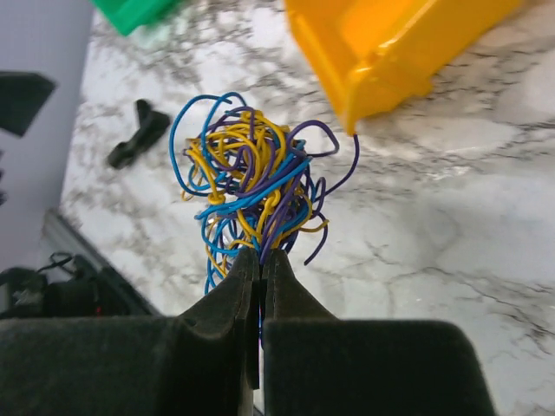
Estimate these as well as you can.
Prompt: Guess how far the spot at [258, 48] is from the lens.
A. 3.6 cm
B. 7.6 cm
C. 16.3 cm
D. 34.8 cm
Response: D

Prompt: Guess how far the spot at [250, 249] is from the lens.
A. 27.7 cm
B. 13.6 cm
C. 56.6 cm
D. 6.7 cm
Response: B

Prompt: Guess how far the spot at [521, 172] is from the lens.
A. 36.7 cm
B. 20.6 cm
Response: B

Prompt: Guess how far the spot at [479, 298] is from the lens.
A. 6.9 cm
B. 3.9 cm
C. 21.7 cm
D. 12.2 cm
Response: C

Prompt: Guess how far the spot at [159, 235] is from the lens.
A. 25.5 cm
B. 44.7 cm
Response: B

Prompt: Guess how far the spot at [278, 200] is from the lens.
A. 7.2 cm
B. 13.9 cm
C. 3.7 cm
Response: B

